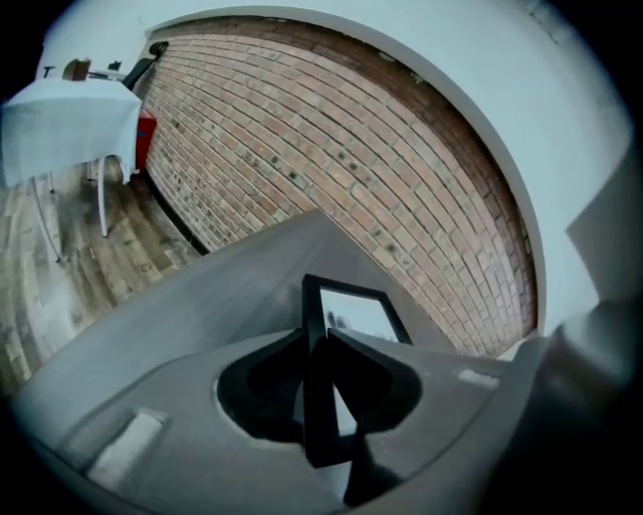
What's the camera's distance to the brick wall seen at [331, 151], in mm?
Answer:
About 521 millimeters
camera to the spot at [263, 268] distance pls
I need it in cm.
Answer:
About 20.4 centimeters
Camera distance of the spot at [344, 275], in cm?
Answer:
About 35.2 centimeters
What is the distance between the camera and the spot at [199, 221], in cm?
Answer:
About 80.1 centimeters
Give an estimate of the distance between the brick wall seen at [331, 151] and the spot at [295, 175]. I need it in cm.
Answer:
About 17.1 centimeters
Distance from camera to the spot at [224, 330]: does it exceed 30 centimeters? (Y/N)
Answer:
N
